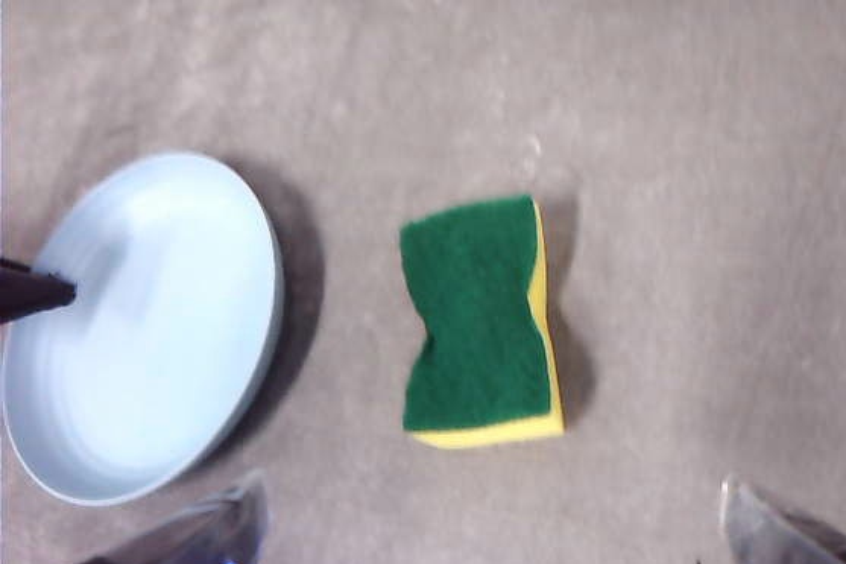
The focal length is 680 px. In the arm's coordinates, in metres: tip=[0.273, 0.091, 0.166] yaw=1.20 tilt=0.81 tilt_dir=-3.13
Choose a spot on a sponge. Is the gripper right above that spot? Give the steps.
Sponge: at (483, 388)
Where the gripper would land: (636, 562)
Offset right in the image ≈ -0.051 m
Offset up in the image ≈ 0.065 m
Image right, in the arm's axes = (cos(yaw), sin(yaw)) = (cos(1.20), sin(1.20)) = (0.362, 0.932)
Image up, in the arm's axes = (-sin(yaw), cos(yaw)) = (-0.932, 0.362)
Move = offset right × image right + offset up × image up = -0.051 × (0.362, 0.932) + 0.065 × (-0.932, 0.362) = (-0.079, -0.024) m
Target = tip + move = (0.273, 0.091) + (-0.079, -0.024) = (0.194, 0.067) m
Distance to move = √((-0.079)² + (-0.024)²) = 0.083 m
Lined up (within 0.02 m)? 0.083 ≥ 0.02, so no
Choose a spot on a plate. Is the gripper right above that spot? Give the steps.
Plate: at (126, 380)
Where the gripper would land: (636, 562)
Offset right in the image ≈ -0.284 m
Offset up in the image ≈ 0.103 m
Image right, in the arm's axes = (cos(yaw), sin(yaw)) = (cos(1.20), sin(1.20)) = (0.362, 0.932)
Image up, in the arm's axes = (-sin(yaw), cos(yaw)) = (-0.932, 0.362)
Move = offset right × image right + offset up × image up = -0.284 × (0.362, 0.932) + 0.103 × (-0.932, 0.362) = (-0.199, -0.227) m
Target = tip + move = (0.273, 0.091) + (-0.199, -0.227) = (0.074, -0.136) m
Distance to move = √((-0.199)² + (-0.227)²) = 0.302 m
Lined up (within 0.02 m)? 0.302 ≥ 0.02, so no
